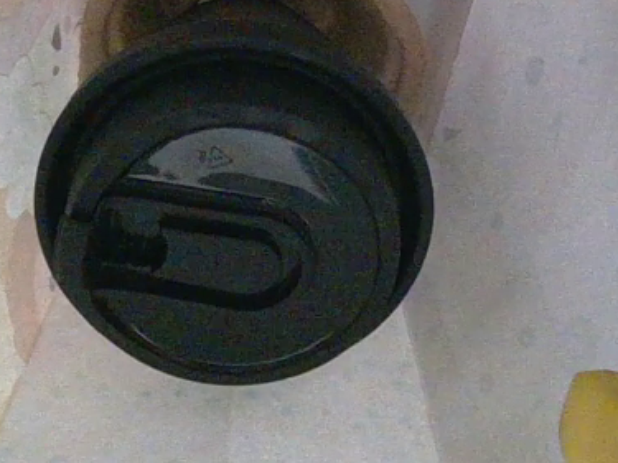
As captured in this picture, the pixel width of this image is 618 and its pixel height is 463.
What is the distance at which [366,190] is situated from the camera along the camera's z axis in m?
0.138

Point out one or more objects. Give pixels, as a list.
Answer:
- takeout coffee (236, 241)

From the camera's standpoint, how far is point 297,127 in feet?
0.428

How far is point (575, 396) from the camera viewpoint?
10.0 cm

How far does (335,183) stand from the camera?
0.136 metres

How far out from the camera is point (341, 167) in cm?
13.5
